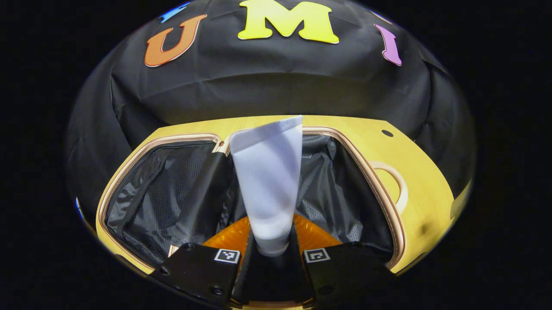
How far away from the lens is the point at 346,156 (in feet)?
0.700

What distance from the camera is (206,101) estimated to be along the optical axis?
408mm

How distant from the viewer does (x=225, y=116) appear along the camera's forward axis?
463 millimetres

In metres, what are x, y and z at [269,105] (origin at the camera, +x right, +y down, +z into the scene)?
(-0.020, -0.203, 0.447)

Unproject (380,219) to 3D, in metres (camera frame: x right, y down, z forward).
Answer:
(0.130, 0.088, 0.114)

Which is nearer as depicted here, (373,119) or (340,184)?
(340,184)

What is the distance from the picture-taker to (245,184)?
0.069 meters

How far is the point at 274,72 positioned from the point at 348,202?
437 mm

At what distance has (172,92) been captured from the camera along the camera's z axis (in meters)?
0.349

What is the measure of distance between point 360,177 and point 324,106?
37.6 centimetres

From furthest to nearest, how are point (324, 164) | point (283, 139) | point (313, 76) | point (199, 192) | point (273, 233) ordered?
point (313, 76) > point (324, 164) > point (199, 192) > point (273, 233) > point (283, 139)

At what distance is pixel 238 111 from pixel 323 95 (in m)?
0.311

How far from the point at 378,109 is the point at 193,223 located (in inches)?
27.86

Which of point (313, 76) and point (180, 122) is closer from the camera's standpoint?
point (313, 76)

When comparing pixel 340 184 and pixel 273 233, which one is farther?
pixel 340 184

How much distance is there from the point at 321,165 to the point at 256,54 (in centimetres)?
41.3

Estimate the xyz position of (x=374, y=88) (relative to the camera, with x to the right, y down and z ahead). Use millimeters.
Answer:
(404, -314, 374)

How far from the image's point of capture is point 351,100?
424 millimetres

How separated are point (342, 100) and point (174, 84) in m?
0.639

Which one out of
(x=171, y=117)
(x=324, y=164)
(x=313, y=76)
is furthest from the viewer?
(x=171, y=117)

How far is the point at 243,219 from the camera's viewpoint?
127 mm

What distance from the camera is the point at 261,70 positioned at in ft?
1.150

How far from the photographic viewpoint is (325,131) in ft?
0.836
